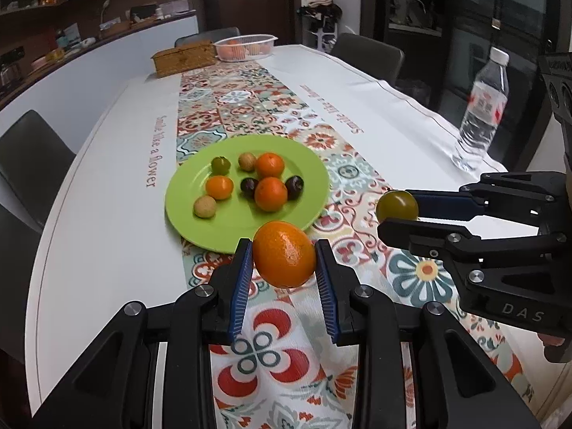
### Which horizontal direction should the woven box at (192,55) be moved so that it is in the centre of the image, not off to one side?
right

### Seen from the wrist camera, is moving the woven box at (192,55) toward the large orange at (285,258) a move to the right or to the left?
right

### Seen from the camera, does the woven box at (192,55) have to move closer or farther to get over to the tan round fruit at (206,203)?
closer

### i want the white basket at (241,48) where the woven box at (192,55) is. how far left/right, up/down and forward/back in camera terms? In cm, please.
left: 19.3 cm; down: 2.9 cm; back: 2.9 cm

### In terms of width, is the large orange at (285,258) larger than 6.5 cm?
no

